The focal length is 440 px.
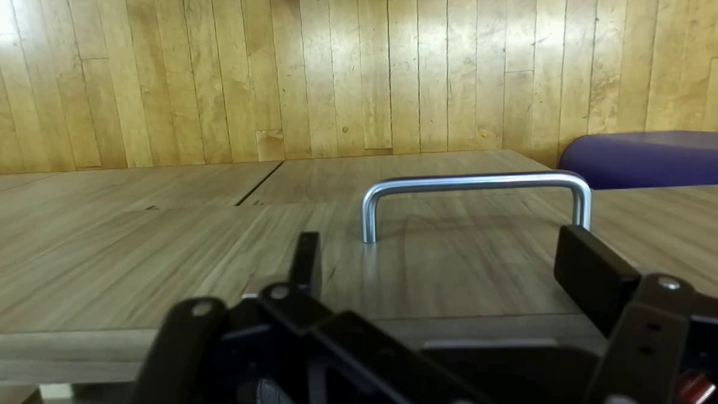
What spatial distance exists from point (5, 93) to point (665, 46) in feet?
4.397

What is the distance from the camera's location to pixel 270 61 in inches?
35.20

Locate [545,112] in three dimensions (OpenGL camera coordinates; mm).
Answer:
(384, 186, -916)

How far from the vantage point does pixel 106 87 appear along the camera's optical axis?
35.75 inches

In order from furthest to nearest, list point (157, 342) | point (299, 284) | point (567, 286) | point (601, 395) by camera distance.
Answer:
point (567, 286), point (299, 284), point (157, 342), point (601, 395)

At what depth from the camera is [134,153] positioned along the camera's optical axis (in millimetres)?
941

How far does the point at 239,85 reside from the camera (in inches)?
35.66

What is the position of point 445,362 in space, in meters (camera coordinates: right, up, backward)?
(0.018, -0.033, -0.092)

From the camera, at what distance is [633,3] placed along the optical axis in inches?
33.82

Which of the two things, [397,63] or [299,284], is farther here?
[397,63]

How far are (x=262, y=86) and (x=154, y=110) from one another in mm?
234

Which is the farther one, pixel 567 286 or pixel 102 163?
pixel 102 163

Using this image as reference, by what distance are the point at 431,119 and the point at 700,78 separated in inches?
21.14

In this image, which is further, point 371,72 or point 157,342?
point 371,72

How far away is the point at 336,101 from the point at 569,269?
80.4 centimetres

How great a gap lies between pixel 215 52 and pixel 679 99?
0.940 metres

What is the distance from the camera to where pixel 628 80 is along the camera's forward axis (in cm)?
89.6

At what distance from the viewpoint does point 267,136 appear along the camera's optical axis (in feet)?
3.059

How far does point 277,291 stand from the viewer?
11.6 centimetres

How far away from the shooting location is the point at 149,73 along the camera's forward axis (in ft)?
2.954

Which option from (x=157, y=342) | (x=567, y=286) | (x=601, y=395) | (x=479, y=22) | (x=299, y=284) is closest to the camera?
(x=601, y=395)

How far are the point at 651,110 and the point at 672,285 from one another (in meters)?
0.968

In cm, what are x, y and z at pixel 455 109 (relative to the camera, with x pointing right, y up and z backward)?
(20.0, 19.1, -91.8)
